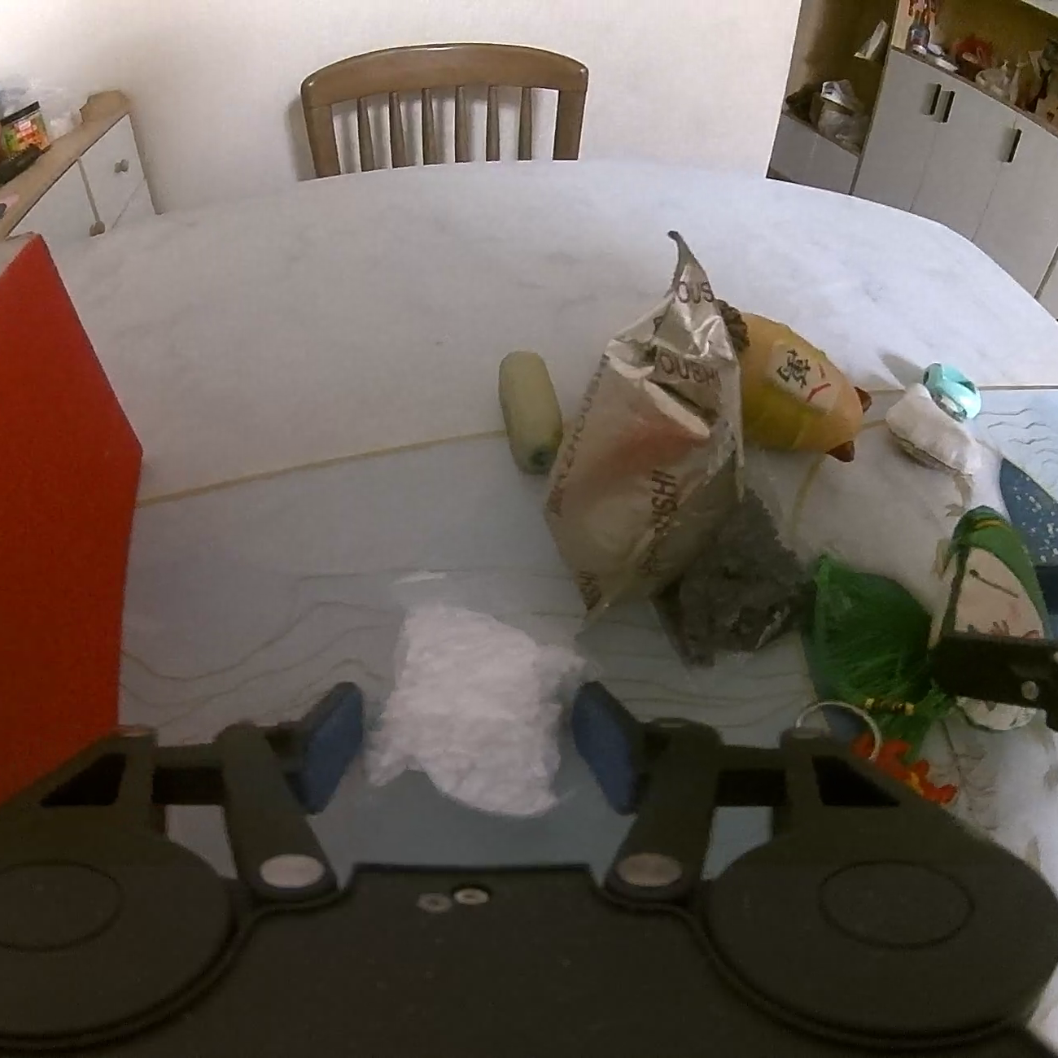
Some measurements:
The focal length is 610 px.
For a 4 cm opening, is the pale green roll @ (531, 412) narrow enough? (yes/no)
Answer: yes
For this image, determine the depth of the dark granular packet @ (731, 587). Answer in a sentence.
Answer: The distance from the camera to the dark granular packet @ (731, 587) comes out to 17.4 cm.
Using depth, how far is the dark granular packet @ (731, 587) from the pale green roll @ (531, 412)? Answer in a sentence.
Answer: The segment joining the dark granular packet @ (731, 587) and the pale green roll @ (531, 412) has a length of 9.1 cm.
